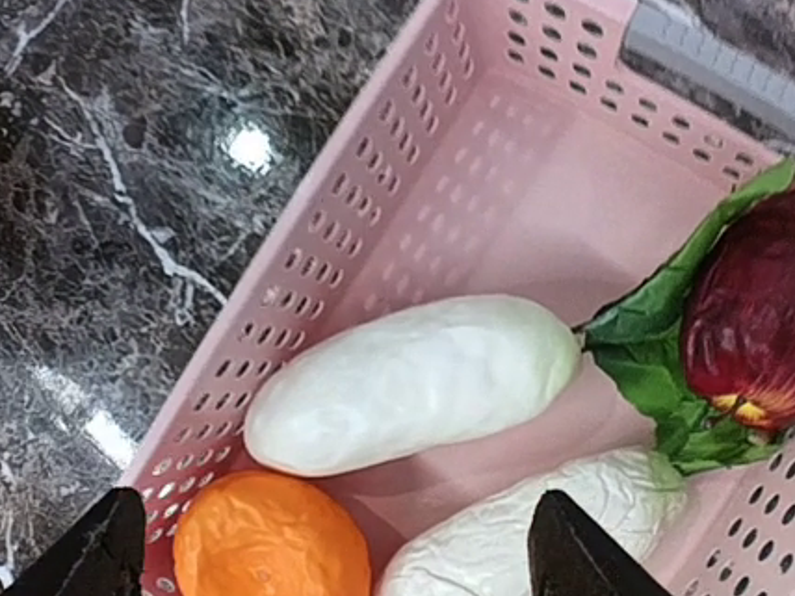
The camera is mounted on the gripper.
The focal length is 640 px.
In the photo, the orange fruit at <273, 563> appears, relative to the dark maroon vegetable at <769, 303>, more to the left.
Toward the orange fruit at <273, 563>, the dark maroon vegetable at <769, 303> must move in the image in this vertical direction: down.
